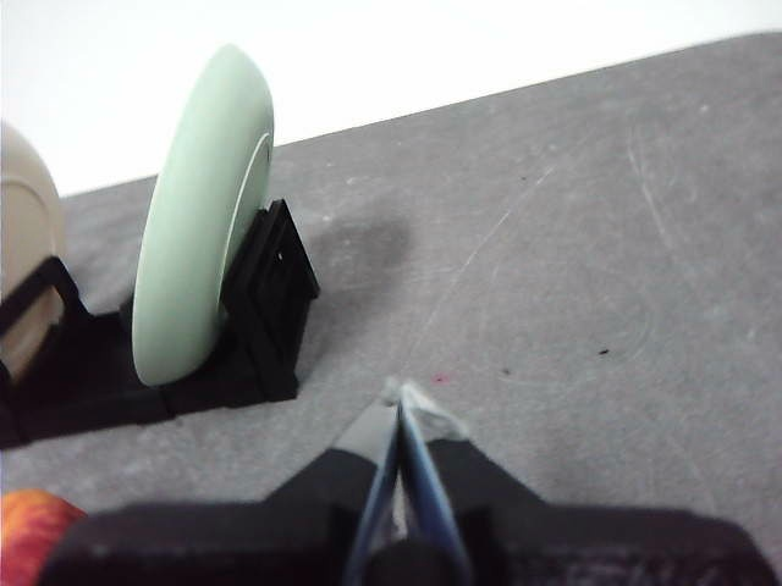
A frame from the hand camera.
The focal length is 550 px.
Laying a cloth over one half of the frame, right or left, which half leaves the apple covered?
left
Suppose the picture is rotated 360 degrees. Which side of the gripper would the apple then be on, right or left?
left
Would the sage-green plate at [210, 188] be left of centre in a horizontally flipped copy of this image?
no
If I flick the sage-green plate at [210, 188] sideways toward whichever left-or-right border of the image is closest, does it go left or right?
left
